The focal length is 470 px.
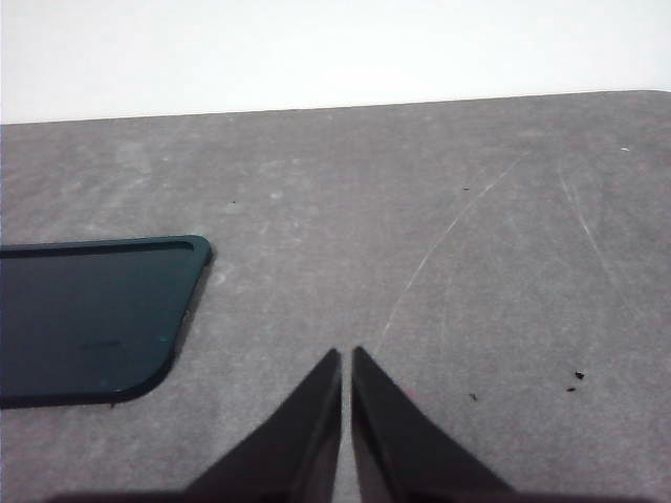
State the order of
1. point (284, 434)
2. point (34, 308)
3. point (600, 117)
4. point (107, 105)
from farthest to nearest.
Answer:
point (107, 105)
point (600, 117)
point (34, 308)
point (284, 434)

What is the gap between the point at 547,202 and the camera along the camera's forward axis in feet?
1.407

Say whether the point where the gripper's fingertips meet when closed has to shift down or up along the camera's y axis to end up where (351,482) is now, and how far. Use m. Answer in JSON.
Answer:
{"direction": "down", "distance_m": 0.076}

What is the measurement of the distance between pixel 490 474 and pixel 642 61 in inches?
30.73

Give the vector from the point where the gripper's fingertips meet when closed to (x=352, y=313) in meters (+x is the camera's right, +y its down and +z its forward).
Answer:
(0.005, 0.013, 0.191)

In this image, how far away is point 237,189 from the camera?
1.575 feet

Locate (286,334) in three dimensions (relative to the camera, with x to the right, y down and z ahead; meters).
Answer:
(-0.036, 0.054, 0.300)

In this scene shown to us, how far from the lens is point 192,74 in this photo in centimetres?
65.6

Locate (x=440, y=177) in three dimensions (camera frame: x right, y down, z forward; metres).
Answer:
(0.099, -0.074, 0.483)

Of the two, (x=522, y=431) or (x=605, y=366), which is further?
(x=605, y=366)

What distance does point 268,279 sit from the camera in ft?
1.150

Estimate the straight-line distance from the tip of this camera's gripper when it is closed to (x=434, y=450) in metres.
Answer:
0.050

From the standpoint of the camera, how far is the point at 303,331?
30.2 cm

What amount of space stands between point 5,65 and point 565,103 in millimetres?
771

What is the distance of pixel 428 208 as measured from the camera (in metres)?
0.430

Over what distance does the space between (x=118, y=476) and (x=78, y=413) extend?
2.04 inches

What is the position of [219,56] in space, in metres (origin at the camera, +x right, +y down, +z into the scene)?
(-0.168, -0.264, 0.643)

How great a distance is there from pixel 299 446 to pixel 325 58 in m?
0.646

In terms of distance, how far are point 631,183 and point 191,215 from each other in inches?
16.42

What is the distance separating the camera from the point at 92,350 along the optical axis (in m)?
0.290

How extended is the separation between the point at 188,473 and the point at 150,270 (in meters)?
0.178

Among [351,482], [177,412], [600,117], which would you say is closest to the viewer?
[351,482]

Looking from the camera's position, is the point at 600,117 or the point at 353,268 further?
the point at 600,117

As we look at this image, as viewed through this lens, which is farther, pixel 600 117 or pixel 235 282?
pixel 600 117

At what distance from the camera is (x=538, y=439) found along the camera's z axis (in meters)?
0.231

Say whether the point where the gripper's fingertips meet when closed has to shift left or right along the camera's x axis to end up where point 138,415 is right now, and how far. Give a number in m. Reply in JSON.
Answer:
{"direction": "left", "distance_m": 0.110}

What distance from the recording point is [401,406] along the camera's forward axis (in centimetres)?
9.0
